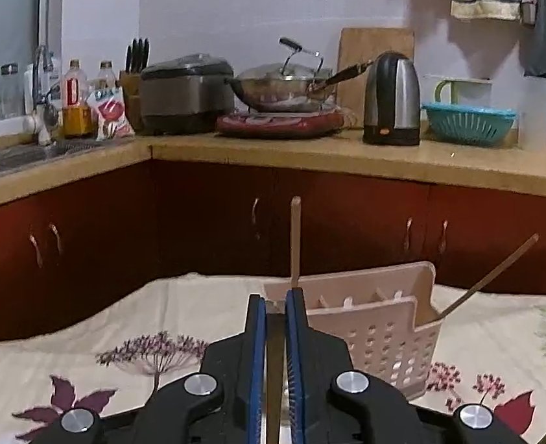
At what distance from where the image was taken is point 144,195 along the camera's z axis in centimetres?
104.5

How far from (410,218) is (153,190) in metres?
0.680

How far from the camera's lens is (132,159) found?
0.971 meters

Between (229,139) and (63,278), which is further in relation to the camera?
(229,139)

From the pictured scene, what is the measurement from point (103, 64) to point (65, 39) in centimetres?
25.3

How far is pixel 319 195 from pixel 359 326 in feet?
1.786

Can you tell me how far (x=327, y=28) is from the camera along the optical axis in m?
1.271

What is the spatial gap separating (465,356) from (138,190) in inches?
34.24

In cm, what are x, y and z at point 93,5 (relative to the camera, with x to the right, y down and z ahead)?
(-73.9, -87.9, 133.5)

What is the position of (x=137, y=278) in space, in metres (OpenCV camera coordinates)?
(-0.373, 0.156, 1.044)

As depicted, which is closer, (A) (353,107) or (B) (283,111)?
(B) (283,111)

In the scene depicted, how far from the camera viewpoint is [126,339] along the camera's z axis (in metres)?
0.546

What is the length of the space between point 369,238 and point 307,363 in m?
0.778

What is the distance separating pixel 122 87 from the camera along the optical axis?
49.59 inches

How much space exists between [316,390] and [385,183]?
0.752 metres

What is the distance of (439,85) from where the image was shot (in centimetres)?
99.9

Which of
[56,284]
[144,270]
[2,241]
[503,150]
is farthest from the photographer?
[144,270]

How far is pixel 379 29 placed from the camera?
1.180m

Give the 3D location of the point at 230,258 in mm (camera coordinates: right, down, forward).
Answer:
(-110, 93, 1024)

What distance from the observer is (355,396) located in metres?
0.076

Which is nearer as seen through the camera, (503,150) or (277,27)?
(503,150)

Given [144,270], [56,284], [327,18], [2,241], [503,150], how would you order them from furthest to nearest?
[327,18]
[144,270]
[503,150]
[56,284]
[2,241]

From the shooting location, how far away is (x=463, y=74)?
112.8cm
